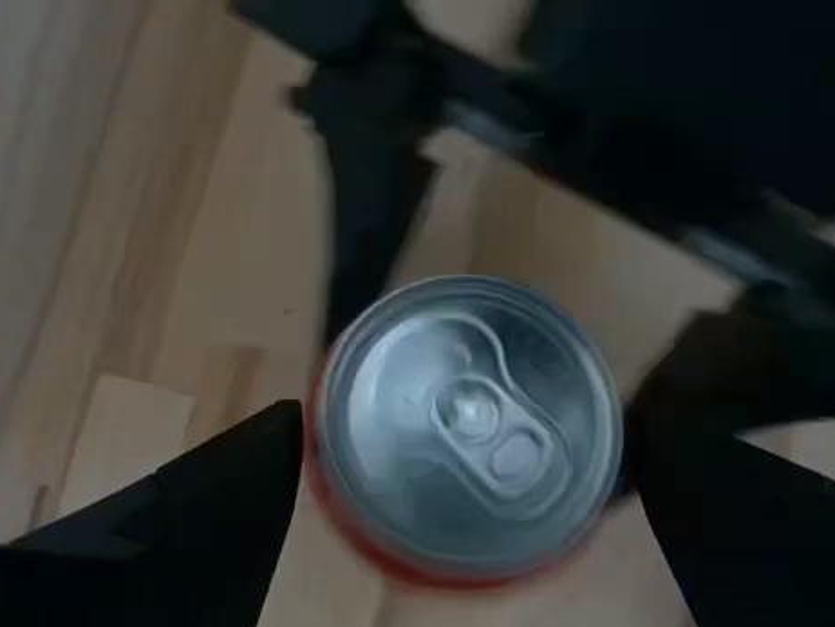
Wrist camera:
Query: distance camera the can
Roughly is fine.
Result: 91 millimeters
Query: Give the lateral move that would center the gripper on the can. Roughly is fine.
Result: 3 millimeters to the left
